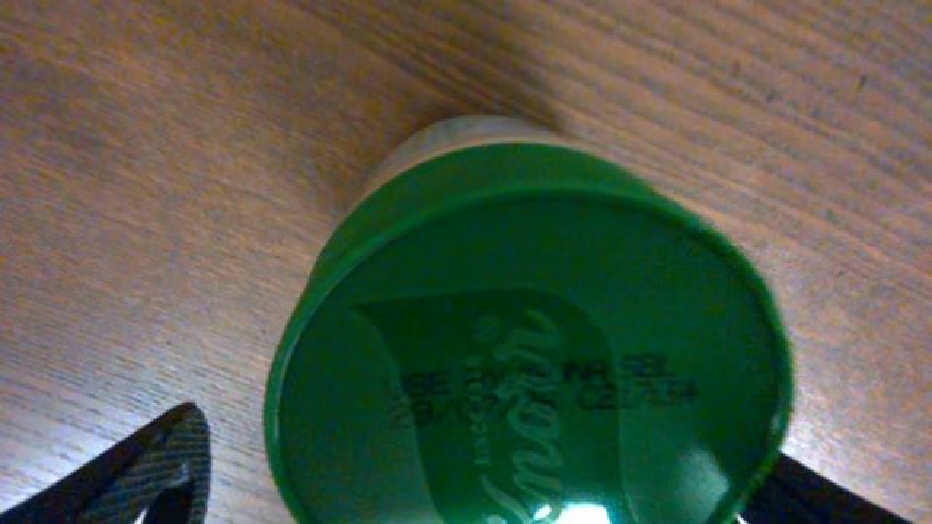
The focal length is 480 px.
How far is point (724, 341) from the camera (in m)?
0.062
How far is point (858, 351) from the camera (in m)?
0.158
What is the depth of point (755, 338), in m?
0.062
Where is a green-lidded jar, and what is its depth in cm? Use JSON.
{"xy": [532, 364], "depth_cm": 6.3}
